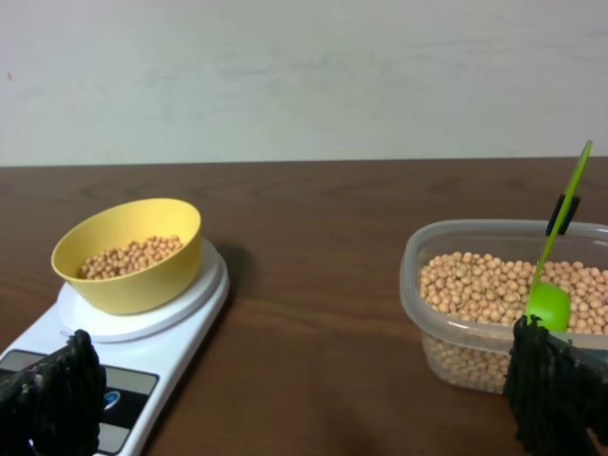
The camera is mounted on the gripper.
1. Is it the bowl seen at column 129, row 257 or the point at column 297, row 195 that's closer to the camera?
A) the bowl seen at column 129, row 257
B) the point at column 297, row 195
A
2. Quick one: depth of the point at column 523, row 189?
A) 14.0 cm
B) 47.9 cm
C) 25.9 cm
B
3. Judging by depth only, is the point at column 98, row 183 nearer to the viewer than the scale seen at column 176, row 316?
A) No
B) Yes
A
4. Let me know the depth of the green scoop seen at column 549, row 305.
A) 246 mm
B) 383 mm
A
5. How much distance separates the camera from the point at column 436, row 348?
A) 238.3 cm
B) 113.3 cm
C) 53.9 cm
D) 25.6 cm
D
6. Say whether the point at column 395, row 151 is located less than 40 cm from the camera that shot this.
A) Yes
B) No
B
